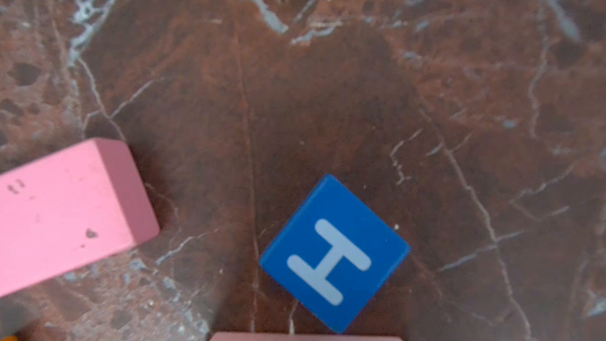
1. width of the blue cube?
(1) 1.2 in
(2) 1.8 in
1
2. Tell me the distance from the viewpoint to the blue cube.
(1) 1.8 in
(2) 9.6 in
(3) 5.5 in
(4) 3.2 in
4
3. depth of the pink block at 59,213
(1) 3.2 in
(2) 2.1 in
1
